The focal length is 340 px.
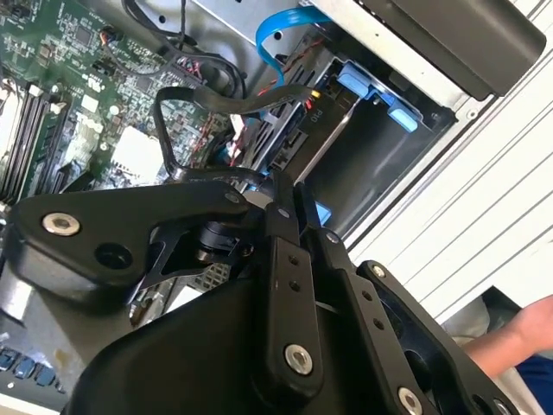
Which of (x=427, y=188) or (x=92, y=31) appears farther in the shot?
(x=427, y=188)

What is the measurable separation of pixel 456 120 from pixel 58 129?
0.340m

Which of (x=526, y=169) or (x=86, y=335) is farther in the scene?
(x=526, y=169)

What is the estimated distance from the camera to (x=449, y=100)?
0.163 meters

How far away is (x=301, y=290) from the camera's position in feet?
0.281

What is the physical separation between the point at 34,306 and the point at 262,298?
1.84 inches

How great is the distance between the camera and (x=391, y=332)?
0.083 metres

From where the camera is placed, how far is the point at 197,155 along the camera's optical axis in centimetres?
33.6

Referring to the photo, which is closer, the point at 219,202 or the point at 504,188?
the point at 219,202

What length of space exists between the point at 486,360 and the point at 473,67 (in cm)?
60.0

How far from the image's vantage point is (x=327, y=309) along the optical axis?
94mm

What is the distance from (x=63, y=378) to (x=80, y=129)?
1.069 feet

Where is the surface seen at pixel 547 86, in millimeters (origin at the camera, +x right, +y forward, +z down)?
(250, 311, -109)

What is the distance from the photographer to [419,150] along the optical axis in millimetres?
187

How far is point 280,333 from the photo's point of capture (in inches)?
2.76

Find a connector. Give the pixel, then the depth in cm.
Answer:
[310,94], 17.5 cm

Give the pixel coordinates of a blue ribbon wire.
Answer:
(285, 24)

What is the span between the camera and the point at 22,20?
0.946 feet

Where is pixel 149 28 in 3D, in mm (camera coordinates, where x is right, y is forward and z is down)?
(-108, 289, -151)
